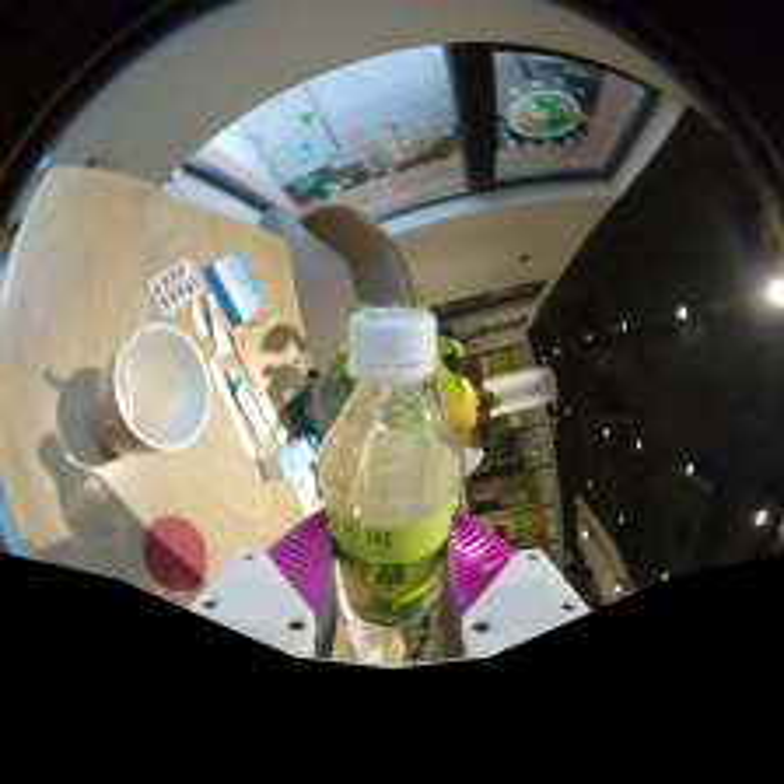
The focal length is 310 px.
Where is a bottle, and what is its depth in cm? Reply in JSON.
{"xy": [390, 460], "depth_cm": 9.0}
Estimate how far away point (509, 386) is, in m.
5.099
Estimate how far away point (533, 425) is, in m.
5.667
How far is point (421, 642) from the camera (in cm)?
235.0
